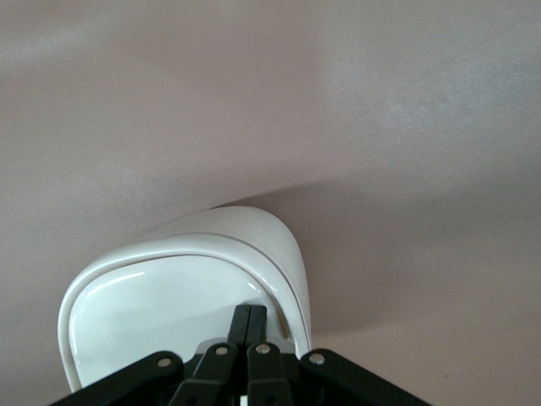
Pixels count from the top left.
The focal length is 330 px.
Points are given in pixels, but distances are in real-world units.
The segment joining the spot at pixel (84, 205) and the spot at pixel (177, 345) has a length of 20.8 centimeters.
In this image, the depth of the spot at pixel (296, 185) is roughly 28.1 centimeters.
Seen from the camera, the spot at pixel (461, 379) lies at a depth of 29.1 centimeters.
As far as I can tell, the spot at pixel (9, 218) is 31.5 centimeters from the camera.
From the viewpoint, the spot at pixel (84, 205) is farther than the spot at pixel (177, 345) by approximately 14.7 centimeters.
